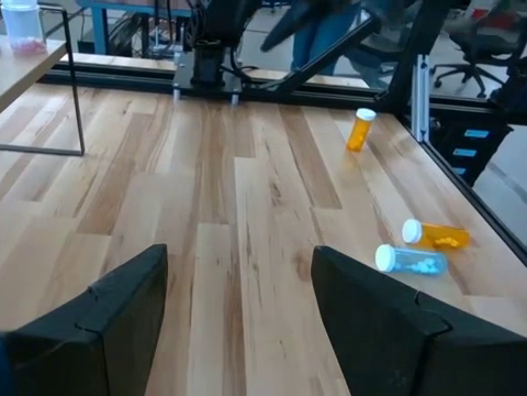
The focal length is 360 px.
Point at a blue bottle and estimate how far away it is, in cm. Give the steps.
Pixel: (395, 259)
Edges: (375, 257), (445, 261)
Apparent size = √((445 − 375)² + (261 − 257)²) = 70 px
True size ≈ 6.7 cm
Distance = focal length × true size / apparent size = 360 × 6.7 / 70 = 34.5 cm
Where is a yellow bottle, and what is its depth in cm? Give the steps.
Pixel: (423, 234)
Edges: (402, 229), (468, 241)
Apparent size = √((468 − 402)² + (241 − 229)²) = 67 px
True size ≈ 7.0 cm
Distance = focal length × true size / apparent size = 360 × 7.0 / 67 = 37.6 cm
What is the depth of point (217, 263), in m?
0.35
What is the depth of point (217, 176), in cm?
46.4
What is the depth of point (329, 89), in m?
0.70
